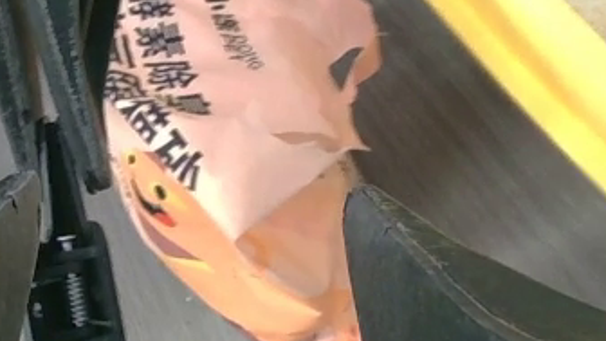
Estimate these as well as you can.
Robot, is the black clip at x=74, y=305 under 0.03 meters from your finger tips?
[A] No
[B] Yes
[A] No
